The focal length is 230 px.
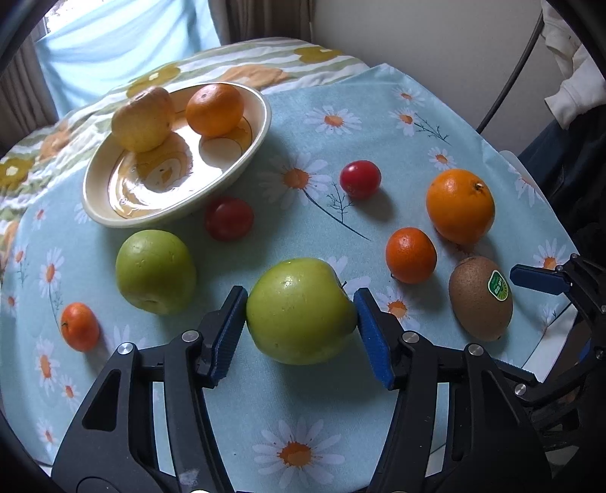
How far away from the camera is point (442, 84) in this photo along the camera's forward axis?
0.586 m

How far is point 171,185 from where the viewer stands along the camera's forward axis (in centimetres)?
17.8

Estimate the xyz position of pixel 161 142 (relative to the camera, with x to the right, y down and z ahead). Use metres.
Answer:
(-0.146, -0.092, 0.199)

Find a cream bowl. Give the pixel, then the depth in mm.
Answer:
(242,166), 156 mm

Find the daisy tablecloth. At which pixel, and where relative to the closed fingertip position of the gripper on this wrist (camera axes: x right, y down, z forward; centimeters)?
(303, 416), offset (0.1, 7.4, -2.5)

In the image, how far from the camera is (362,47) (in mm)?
806

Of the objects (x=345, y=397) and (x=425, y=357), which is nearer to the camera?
(x=425, y=357)

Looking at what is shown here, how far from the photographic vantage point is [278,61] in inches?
28.32

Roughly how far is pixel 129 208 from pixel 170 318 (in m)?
0.108

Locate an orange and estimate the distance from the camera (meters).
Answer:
(214, 110), 0.175 meters

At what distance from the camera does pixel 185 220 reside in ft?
0.549

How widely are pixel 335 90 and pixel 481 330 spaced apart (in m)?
0.314

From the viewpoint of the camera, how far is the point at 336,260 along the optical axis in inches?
6.14

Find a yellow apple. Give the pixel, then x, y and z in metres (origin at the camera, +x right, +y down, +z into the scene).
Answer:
[143,117], at (-0.144, -0.104, 0.158)

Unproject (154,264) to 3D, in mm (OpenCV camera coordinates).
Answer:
(-77, 17, 104)

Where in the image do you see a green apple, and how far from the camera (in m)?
[299,310], 0.091 m

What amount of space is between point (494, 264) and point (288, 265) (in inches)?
5.49

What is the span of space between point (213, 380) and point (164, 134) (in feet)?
0.736

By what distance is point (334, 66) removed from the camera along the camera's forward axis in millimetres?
652

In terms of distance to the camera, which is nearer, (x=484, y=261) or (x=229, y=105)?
(x=484, y=261)

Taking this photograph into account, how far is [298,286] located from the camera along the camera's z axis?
0.317ft

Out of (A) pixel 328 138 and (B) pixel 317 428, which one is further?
(A) pixel 328 138

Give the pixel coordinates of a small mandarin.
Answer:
(80,325)
